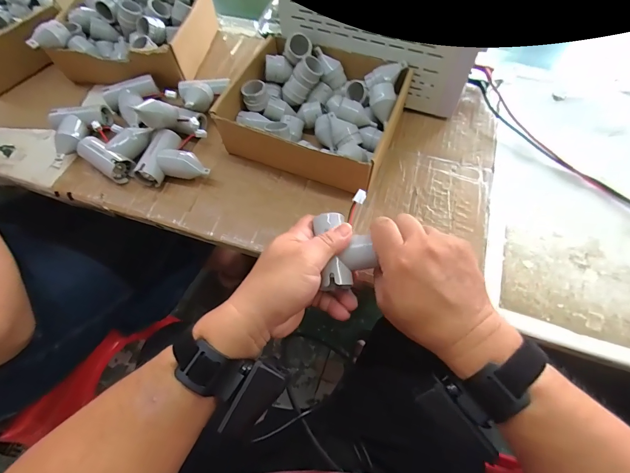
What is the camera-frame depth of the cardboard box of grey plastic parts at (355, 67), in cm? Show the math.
Edge pixels: (219, 97), (386, 152)
Real span across the view ≈ 23.6 cm
Span in pixels = √((386 - 219)² + (152 - 97)²) = 176 px
Focal length ≈ 330 px
Depth = focal length × real span / span in pixels = 330 × 23.6 / 176 = 44.3 cm
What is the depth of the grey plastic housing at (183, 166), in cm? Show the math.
Edge pixels: (157, 161), (210, 170)
Real span across the view ≈ 7.0 cm
Span in pixels = √((210 - 157)² + (170 - 161)²) = 54 px
Depth = focal length × real span / span in pixels = 330 × 7.0 / 54 = 42.8 cm
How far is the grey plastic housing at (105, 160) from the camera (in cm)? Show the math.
Edge pixels: (78, 143), (129, 176)
Real span across the view ≈ 8.1 cm
Span in pixels = √((129 - 78)² + (176 - 143)²) = 61 px
Depth = focal length × real span / span in pixels = 330 × 8.1 / 61 = 43.8 cm
